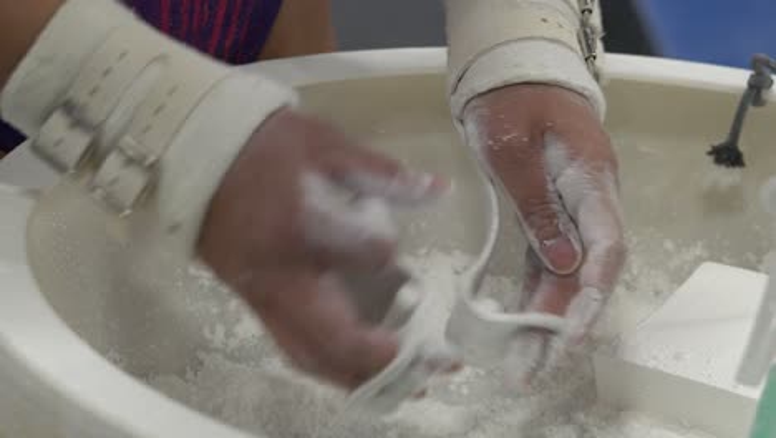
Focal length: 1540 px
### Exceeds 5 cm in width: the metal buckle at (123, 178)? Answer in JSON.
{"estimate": false}

